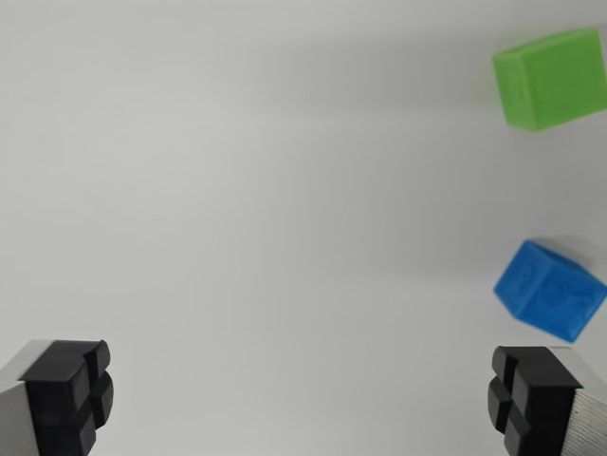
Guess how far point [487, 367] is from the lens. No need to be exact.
approximately 45 cm
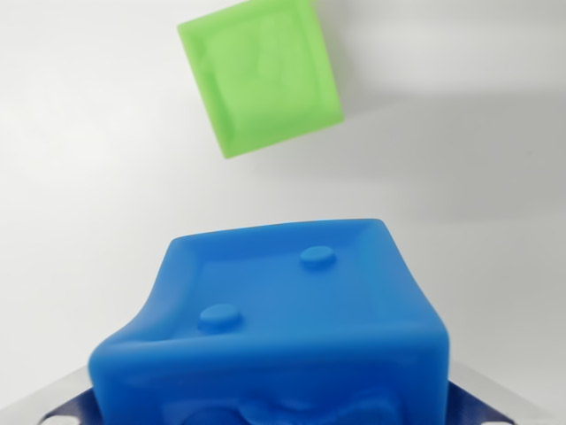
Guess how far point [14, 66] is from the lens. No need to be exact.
approximately 23 cm
